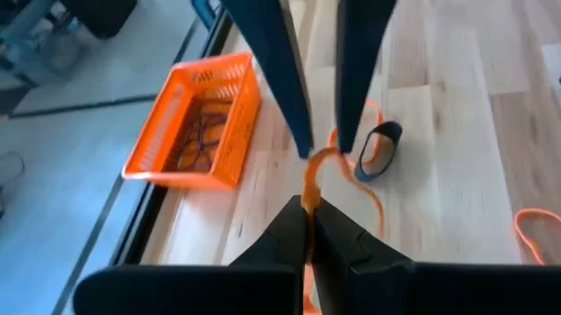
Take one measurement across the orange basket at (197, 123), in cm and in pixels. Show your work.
Real size: about 11.6 cm
Edge pixels: (153, 105), (252, 132)
Size in pixels = sqrt((252 - 153)^2 + (132 - 105)^2) = 103 px
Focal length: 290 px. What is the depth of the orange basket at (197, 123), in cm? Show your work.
Depth = focal length * real size / size in pixels = 290 * 11.6 / 103 = 32.7 cm
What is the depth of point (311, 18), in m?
0.387
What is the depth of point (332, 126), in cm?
28.5
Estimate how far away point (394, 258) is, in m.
0.060
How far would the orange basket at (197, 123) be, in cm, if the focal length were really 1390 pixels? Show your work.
Depth = focal length * real size / size in pixels = 1390 * 11.6 / 103 = 156.5 cm
